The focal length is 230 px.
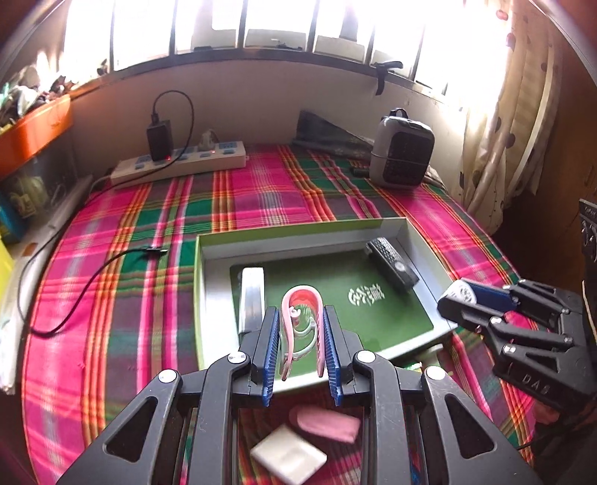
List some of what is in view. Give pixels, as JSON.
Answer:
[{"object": "pink hair clip", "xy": [300, 321]}]

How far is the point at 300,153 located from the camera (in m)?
0.443

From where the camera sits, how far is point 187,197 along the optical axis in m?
0.299

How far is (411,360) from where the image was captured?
0.150 meters

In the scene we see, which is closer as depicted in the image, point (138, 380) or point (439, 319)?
point (138, 380)

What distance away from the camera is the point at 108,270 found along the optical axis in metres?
0.195

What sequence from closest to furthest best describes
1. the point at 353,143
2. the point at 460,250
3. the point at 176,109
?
the point at 460,250 → the point at 176,109 → the point at 353,143

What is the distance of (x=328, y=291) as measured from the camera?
21.6 centimetres

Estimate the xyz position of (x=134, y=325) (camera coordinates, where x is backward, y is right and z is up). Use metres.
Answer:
(-0.164, -0.149, -0.065)

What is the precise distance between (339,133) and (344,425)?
486mm

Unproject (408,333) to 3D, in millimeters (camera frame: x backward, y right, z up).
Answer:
(-193, 105, -76)

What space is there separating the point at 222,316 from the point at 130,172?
0.315 meters

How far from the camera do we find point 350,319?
0.649 ft

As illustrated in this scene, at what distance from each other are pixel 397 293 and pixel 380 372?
17.5 centimetres

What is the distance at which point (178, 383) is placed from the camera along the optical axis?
0.061 meters

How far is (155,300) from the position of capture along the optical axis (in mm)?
185

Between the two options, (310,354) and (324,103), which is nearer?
(310,354)

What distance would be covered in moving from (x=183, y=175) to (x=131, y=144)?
0.182 metres
